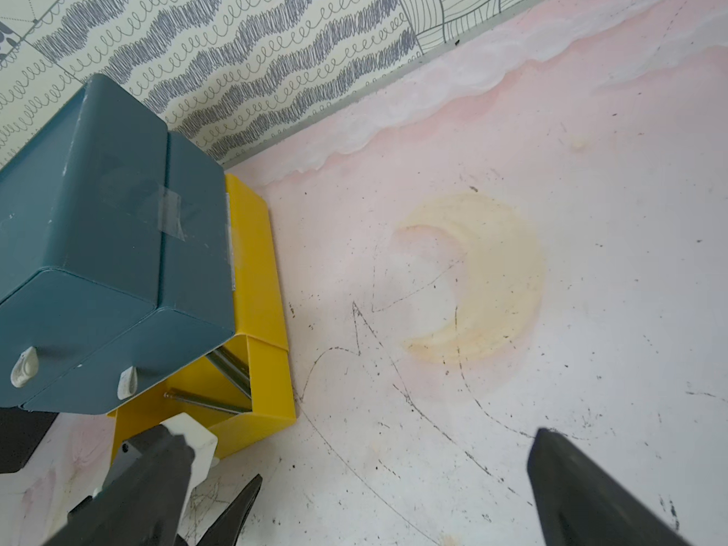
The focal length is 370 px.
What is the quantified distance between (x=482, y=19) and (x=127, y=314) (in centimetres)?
47.7

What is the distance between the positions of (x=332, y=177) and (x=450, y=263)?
0.193m

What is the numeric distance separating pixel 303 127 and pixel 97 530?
54.1 centimetres

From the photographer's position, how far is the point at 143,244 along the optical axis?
0.271 meters

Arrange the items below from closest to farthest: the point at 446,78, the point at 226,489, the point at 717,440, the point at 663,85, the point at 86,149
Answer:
the point at 717,440 → the point at 86,149 → the point at 663,85 → the point at 226,489 → the point at 446,78

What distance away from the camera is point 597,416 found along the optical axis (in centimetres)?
25.0

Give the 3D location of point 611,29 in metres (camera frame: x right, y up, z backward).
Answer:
(0.231, 0.212, -0.335)

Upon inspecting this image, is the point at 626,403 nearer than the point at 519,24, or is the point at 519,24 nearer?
the point at 626,403

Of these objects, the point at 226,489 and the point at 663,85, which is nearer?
the point at 663,85

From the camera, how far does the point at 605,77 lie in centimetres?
32.4

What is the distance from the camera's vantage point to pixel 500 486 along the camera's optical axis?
0.263 metres

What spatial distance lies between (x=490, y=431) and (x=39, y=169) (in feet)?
1.331

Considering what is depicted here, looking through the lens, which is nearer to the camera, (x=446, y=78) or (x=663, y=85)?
(x=663, y=85)

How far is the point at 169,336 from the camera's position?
29.8 centimetres

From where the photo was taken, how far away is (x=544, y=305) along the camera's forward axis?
0.941 feet

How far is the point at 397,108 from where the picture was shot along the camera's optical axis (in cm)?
43.7

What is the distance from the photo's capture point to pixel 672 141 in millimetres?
281

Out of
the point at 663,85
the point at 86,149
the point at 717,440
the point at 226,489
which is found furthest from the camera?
the point at 226,489

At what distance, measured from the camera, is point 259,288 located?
1.243 ft

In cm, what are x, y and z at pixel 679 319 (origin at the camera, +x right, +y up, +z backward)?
(20.2, -2.7, -24.5)

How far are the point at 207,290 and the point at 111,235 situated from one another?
0.084 meters

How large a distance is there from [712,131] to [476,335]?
221 millimetres

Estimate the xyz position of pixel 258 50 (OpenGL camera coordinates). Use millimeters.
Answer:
(-136, 267, -453)
